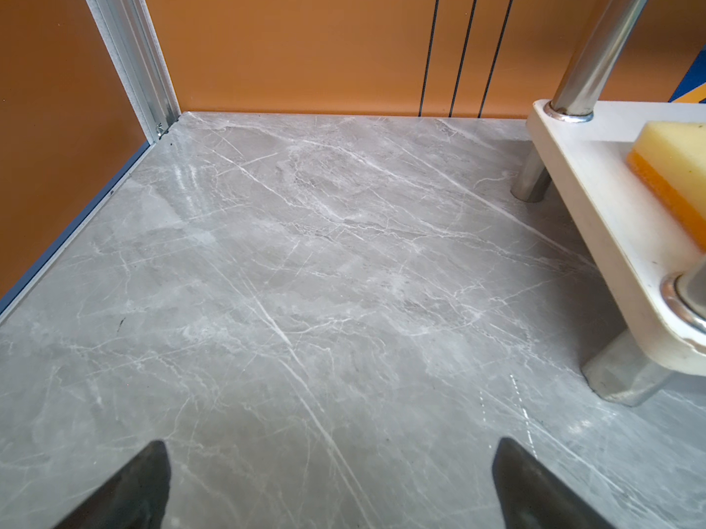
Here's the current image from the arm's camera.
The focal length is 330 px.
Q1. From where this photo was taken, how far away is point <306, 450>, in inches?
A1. Its depth is about 6.2 inches.

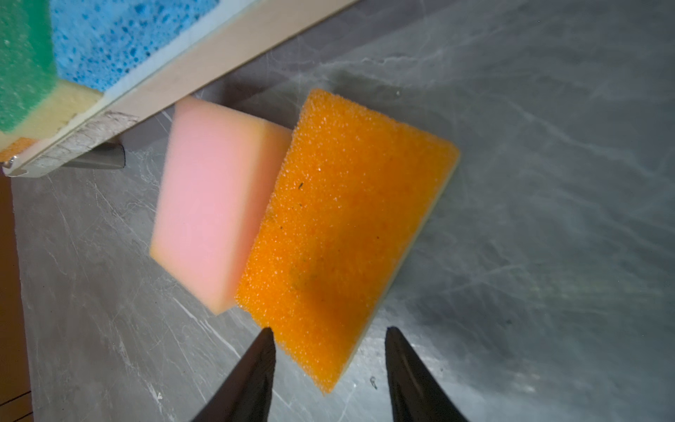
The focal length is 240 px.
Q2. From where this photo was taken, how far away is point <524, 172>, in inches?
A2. Its depth is about 3.5 inches.

